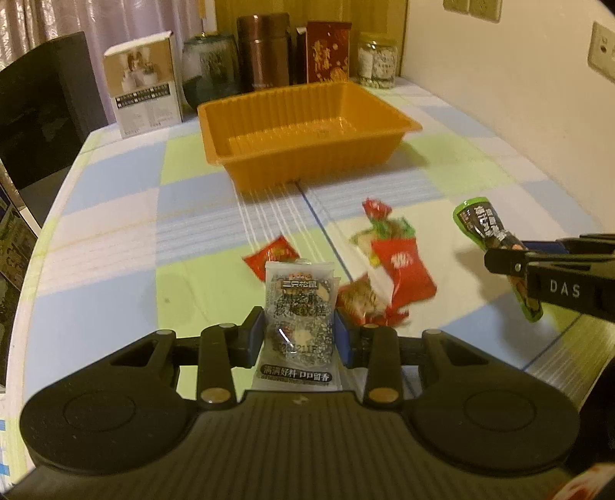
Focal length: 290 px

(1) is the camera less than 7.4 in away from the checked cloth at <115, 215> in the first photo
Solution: no
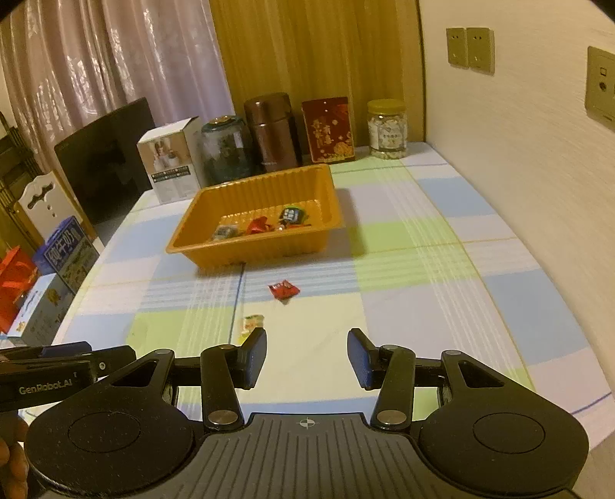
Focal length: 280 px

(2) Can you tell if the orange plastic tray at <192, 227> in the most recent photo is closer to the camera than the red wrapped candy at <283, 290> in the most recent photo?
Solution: no
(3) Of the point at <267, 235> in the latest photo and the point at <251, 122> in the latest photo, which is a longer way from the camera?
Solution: It would be the point at <251, 122> in the latest photo.
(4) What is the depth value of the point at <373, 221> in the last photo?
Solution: Roughly 19.0 in.
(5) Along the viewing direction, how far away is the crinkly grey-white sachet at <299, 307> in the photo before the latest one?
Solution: That's 5.9 in.
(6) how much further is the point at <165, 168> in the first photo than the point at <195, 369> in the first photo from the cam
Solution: Around 7.6 in, I think.
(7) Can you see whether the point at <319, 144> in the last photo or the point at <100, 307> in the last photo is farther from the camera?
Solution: That would be the point at <319, 144> in the last photo.
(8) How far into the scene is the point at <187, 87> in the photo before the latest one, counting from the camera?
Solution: Somewhere near 19.1 in.
